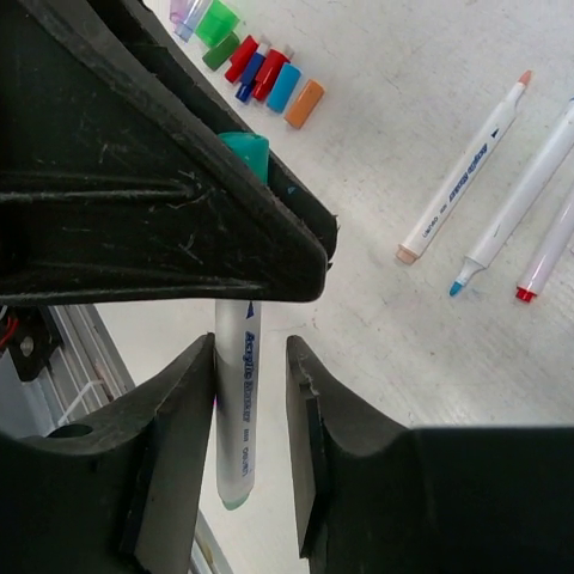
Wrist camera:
Q: Please find the distance between the white pen at (542, 166) and the gripper's fingertips. Report lengths in inches.
A: Roughly 6.8 inches.
Q: Please find the distance between the red cap at (524, 293) and the gripper's fingertips. Report lengths in inches.
A: Roughly 5.8 inches.
Q: Please find the distance between the green cap at (218, 23) and the gripper's fingertips. Report lengths in inches.
A: Roughly 12.3 inches.
